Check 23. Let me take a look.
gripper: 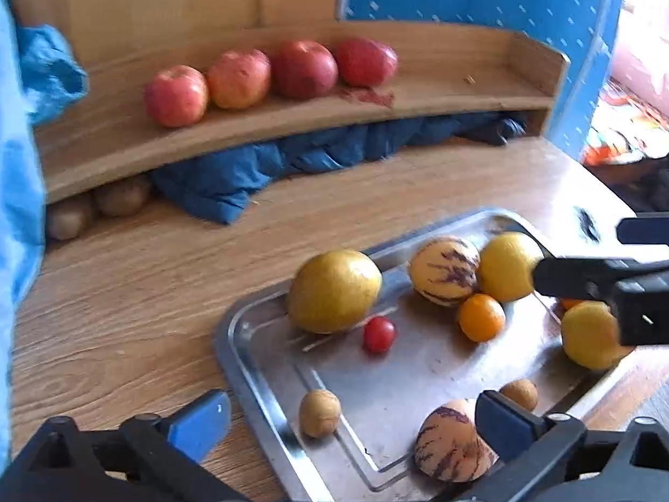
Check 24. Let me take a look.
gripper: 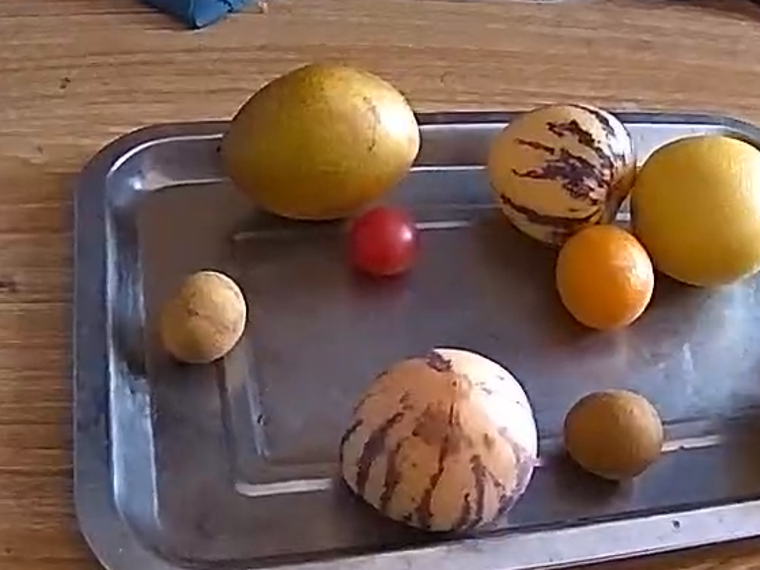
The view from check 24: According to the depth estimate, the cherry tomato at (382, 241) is 34.9 cm from the camera.
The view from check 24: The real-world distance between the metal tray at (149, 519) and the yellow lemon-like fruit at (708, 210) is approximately 21.8 cm.
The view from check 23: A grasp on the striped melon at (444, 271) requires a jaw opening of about 5.2 cm.
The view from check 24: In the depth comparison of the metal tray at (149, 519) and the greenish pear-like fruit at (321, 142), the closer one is the metal tray.
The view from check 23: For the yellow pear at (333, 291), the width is 5.8 cm.
